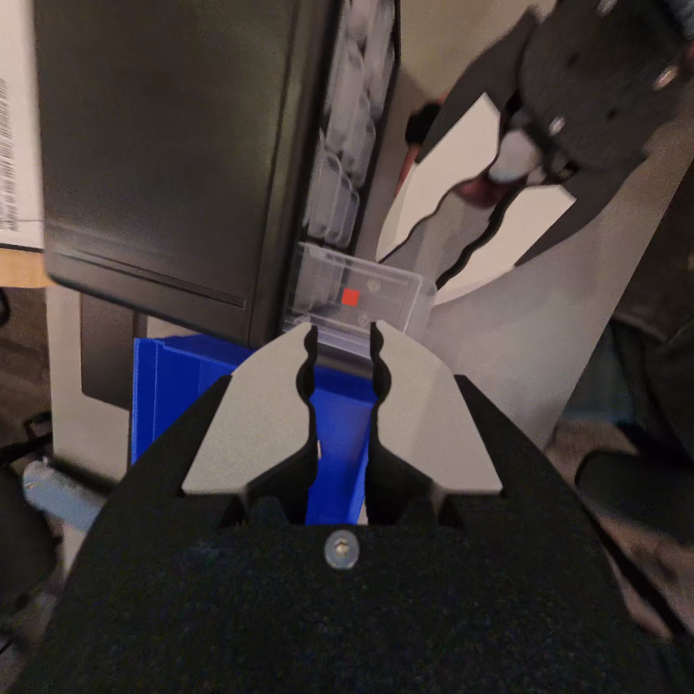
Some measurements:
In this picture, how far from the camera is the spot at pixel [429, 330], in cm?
36.2 centimeters
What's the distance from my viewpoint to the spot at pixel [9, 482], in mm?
1028 millimeters
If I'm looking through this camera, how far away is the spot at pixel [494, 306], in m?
0.341 meters
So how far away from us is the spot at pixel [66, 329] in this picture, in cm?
46.5 centimeters
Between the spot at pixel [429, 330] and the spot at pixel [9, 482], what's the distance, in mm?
1539 millimeters
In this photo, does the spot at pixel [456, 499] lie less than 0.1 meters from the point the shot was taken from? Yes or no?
Yes
